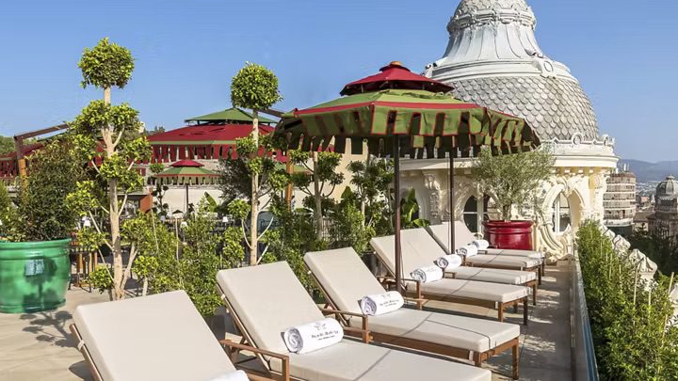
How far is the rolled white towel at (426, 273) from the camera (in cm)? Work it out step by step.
Opposite edges: (411, 278), (442, 269)
True span ≈ 38.9 cm
Span in pixels = sqrt((442 - 411)^2 + (278 - 269)^2) = 32 px
Focal length ≈ 580 px
Distance = focal length * true span / span in pixels = 580 * 38.9 / 32 = 705.1 cm
